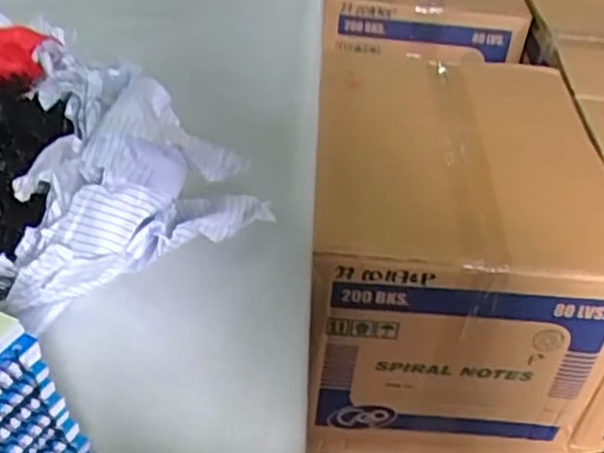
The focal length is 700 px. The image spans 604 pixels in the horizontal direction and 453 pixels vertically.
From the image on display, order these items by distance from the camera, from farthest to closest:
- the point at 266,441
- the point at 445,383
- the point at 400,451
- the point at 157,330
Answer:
the point at 400,451 > the point at 445,383 > the point at 157,330 > the point at 266,441

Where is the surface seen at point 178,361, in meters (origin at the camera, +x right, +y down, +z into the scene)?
(-0.086, 0.095, 0.502)

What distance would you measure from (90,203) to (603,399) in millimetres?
584

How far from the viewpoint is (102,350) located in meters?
0.499

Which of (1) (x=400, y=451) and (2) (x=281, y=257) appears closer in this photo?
(2) (x=281, y=257)

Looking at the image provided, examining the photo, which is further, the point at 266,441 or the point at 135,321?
the point at 135,321

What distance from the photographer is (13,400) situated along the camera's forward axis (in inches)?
13.13

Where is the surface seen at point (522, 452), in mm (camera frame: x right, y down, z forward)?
(259, 265, 818)

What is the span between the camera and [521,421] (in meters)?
0.793

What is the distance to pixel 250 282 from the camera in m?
0.556

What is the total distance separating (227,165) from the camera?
1.789ft

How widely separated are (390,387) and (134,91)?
424mm

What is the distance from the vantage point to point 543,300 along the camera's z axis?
66.3cm

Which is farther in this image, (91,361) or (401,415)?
(401,415)

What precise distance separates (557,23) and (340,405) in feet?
2.183

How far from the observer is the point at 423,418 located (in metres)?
0.804

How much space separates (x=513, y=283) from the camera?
654 millimetres

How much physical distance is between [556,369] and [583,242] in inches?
5.64

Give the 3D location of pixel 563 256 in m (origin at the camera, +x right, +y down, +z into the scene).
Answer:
(0.249, 0.029, 0.657)

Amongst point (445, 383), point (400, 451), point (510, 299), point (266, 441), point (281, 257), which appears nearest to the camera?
point (266, 441)

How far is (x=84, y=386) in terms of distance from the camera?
18.59 inches

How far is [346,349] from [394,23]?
0.587 meters

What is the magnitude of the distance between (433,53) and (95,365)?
78.5 centimetres
